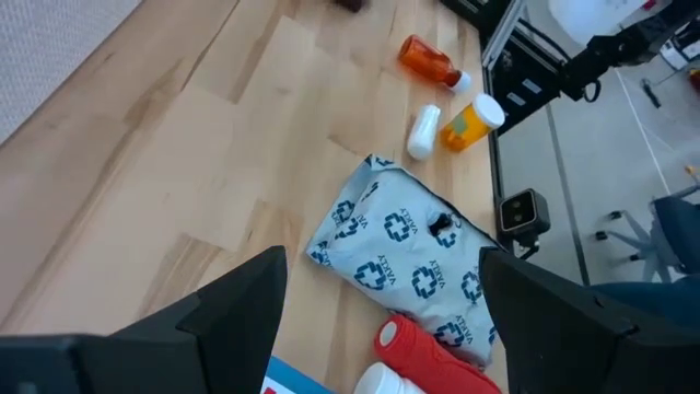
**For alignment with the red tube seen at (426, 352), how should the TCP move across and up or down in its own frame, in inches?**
1.8 inches right, 5.7 inches down

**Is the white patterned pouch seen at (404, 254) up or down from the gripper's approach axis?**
down

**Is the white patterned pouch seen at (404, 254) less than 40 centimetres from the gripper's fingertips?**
yep

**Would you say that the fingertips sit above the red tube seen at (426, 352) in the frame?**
yep

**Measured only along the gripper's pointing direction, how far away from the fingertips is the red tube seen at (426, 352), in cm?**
about 11.8 centimetres

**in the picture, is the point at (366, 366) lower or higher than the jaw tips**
lower

